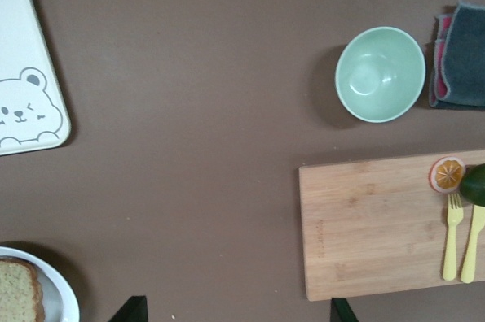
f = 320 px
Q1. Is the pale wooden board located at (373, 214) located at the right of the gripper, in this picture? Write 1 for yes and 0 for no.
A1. 1

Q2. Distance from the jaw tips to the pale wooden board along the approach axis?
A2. 34.0 cm

